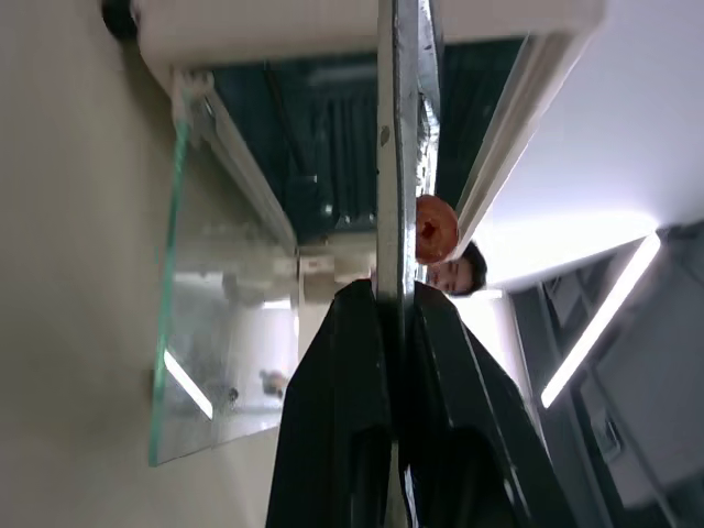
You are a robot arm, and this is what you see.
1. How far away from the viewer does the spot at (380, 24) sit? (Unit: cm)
7.6
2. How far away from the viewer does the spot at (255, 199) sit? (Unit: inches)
12.9
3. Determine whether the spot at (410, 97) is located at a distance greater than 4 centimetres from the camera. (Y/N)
Y
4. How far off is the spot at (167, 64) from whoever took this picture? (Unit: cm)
17.9
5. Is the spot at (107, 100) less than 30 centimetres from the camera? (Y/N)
Y
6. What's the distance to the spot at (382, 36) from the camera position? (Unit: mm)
75
